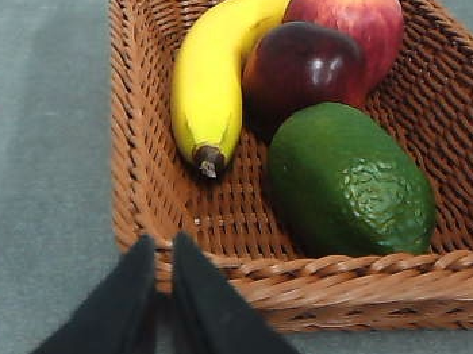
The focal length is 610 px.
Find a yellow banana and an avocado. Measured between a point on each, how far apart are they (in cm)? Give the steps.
Yellow banana: at (218, 42), depth ≈ 34.4 cm
Avocado: at (350, 195), depth ≈ 23.1 cm
Offset in the image plane ≈ 8.0 cm
Depth offset = 34.4 - 23.1 = 11.3 cm
Straight-line distance = √(offset in the image plane² + depth offset²) = √(8.0² + 11.3²) = 13.8 cm
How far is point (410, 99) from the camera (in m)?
0.347
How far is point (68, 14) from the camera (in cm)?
48.8
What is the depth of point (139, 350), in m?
0.097
